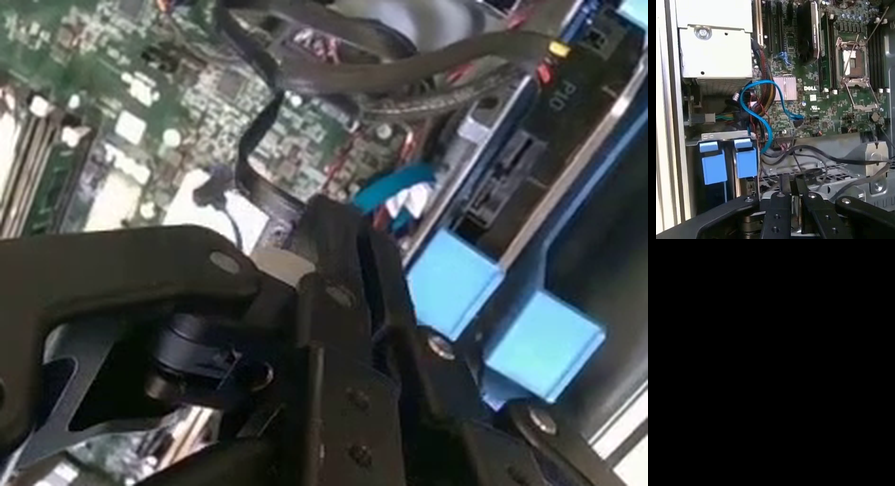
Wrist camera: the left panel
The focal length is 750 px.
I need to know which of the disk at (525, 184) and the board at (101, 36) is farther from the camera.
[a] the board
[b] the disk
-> [a]
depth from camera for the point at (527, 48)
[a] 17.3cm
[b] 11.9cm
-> [a]
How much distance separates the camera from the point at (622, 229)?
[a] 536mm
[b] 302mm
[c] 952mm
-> [b]
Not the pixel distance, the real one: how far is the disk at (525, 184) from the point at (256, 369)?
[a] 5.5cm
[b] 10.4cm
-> [b]
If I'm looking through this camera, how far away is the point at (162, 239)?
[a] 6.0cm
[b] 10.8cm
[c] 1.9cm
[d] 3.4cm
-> [b]
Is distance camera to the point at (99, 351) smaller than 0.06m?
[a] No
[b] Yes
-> [a]
